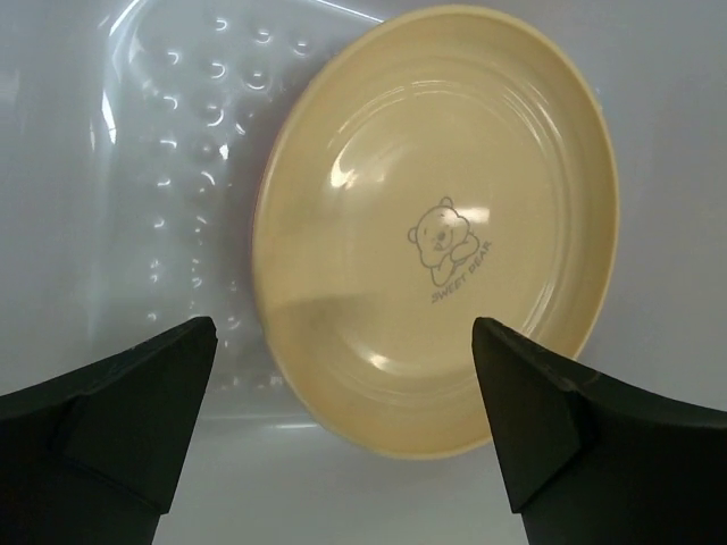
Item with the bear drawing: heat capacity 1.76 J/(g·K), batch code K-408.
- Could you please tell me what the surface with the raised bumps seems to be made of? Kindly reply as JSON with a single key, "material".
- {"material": "plastic"}
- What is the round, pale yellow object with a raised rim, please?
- A plate
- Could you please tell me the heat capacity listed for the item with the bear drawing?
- The listed heat capacity is 1.76 J/(g·K).
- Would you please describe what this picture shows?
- A pale yellow plate with a cartoon bear and the words "SWEET BEAR" rests on a shiny, whitish-grey surface with small bumps, with two dark gripper fingers in the foreground.
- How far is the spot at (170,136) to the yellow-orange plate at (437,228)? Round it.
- 13 cm
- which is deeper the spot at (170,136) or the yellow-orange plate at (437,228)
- The yellow-orange plate
